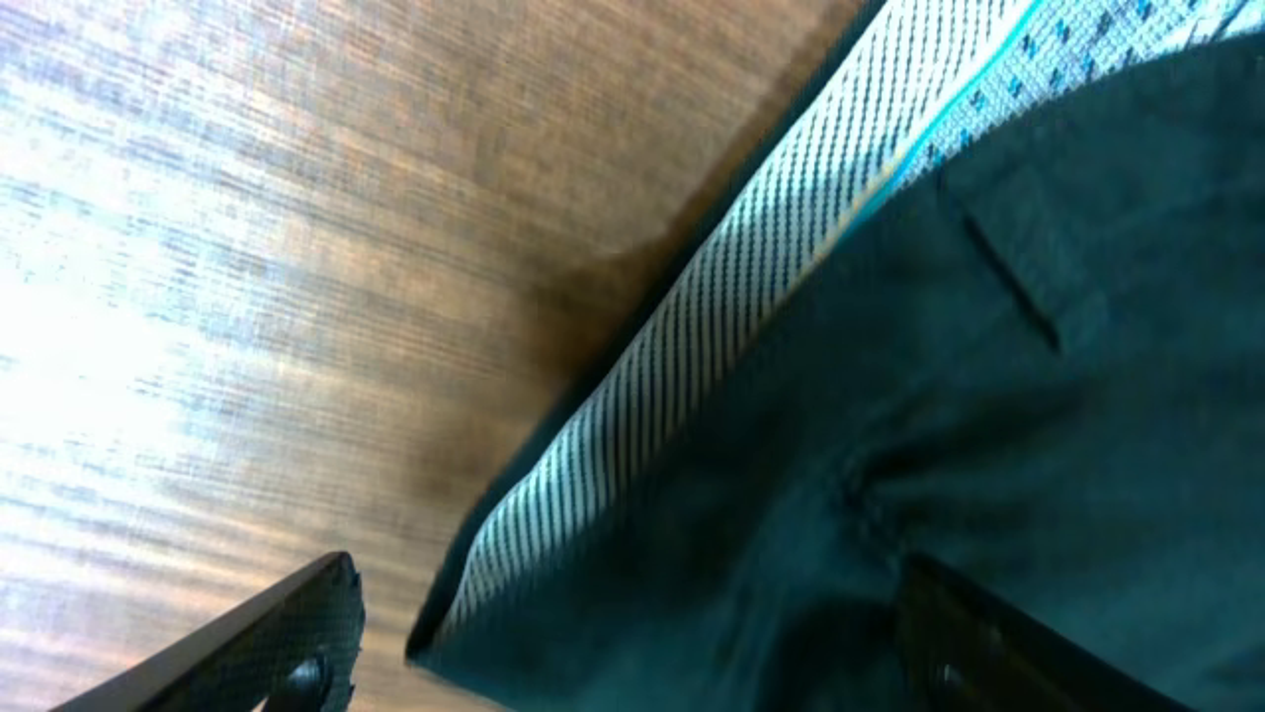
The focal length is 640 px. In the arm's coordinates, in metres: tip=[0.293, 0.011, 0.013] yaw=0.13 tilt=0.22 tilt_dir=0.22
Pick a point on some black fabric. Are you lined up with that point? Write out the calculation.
Black fabric: at (985, 408)
Spot straight below the gripper: (601, 493)
Error right in the image ≈ 0.078 m
Error up in the image ≈ 0.008 m
Image right, in the arm's axes = (cos(yaw), sin(yaw)) = (cos(0.13), sin(0.13)) = (0.992, 0.130)
Image up, in the arm's axes = (-sin(yaw), cos(yaw)) = (-0.130, 0.992)
Move = error right * image right + error up * image up = 0.078 * (0.992, 0.130) + 0.008 * (-0.130, 0.992) = (0.076, 0.018) m
Goal = tip + move = (0.293, 0.011) + (0.076, 0.018) = (0.369, 0.029) m
Distance to move = sqrt(0.076^2 + 0.018^2) = 0.078 m
Lined up (within 0.02 m)? 0.078 >= 0.02, so no
